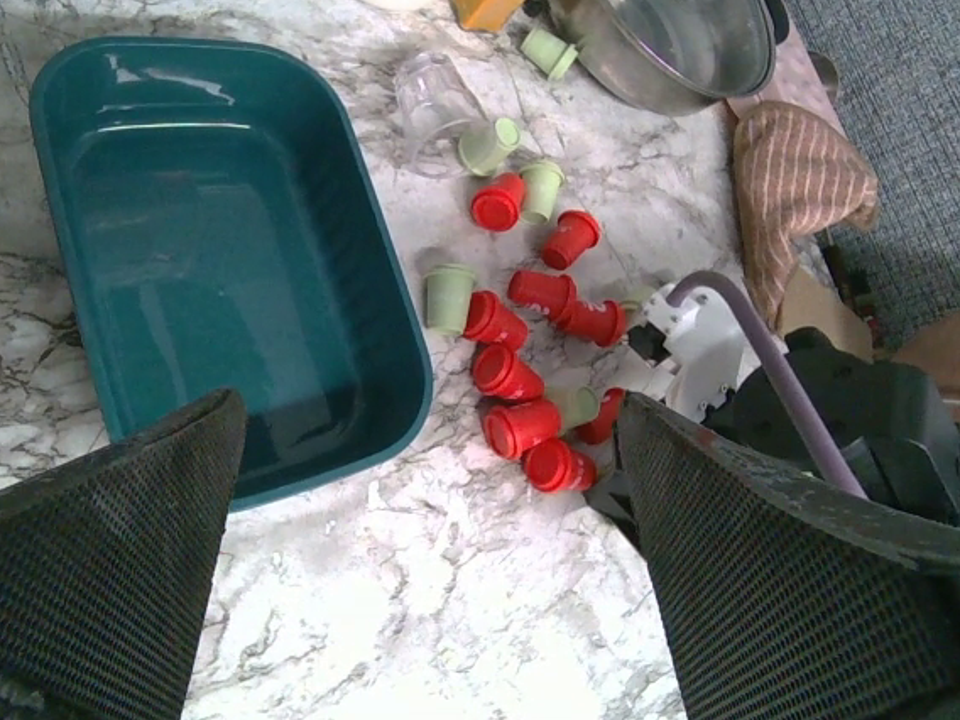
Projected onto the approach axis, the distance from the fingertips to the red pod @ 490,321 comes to 7.8 inches.
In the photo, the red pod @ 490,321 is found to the right of the gripper.
